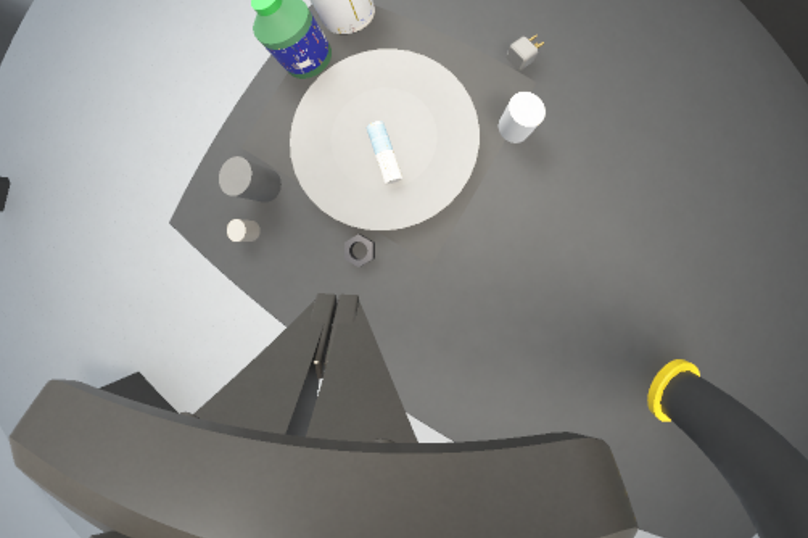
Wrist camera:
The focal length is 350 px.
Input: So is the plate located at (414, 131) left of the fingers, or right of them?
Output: Right.
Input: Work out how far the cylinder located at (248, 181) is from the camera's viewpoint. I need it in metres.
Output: Approx. 0.345 meters.
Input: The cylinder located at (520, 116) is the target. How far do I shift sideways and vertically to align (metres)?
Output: Right: 0.145 meters, up: 0.036 meters.
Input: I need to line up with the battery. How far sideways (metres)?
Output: Right: 0.008 meters.
